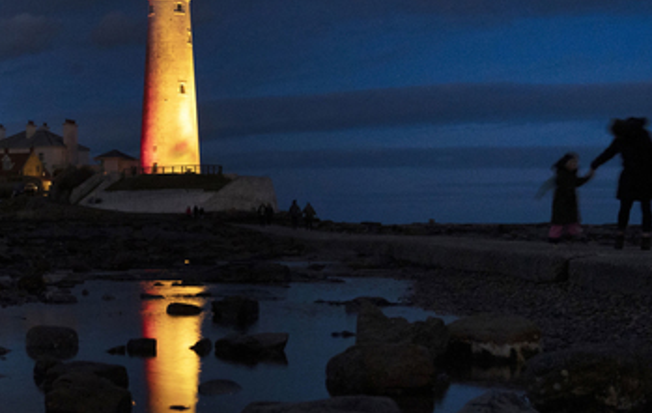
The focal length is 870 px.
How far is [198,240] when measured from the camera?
2761 centimetres

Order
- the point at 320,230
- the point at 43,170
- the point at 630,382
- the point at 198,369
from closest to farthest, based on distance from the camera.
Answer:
1. the point at 630,382
2. the point at 198,369
3. the point at 320,230
4. the point at 43,170

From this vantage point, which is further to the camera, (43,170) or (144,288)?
(43,170)

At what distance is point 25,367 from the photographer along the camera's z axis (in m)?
6.83

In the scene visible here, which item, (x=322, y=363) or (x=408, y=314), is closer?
(x=322, y=363)

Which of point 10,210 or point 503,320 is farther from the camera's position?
point 10,210

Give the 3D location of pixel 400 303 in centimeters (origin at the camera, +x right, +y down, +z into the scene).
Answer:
(99, 131, 1180)

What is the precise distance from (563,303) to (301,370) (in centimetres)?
423

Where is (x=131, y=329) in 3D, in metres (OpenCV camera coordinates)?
(-2.09, 1.33, 9.21)

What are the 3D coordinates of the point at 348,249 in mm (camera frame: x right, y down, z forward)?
(573, 1139, 23048)

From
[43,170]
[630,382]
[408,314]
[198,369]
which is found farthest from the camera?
[43,170]

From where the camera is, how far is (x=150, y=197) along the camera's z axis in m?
52.1

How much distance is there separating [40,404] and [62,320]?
171 inches

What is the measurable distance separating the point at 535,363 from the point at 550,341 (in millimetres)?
2453

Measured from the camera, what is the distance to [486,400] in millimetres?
4866

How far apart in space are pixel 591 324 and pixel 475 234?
22.0 metres

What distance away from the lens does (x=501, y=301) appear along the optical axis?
11.1 meters

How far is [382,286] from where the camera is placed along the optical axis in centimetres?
1462

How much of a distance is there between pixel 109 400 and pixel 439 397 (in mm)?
2312

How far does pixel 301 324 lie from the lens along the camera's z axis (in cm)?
988

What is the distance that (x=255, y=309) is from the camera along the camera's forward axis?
10.5 m

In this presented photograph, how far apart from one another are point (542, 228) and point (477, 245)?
77.5ft

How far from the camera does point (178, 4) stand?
54.5 meters
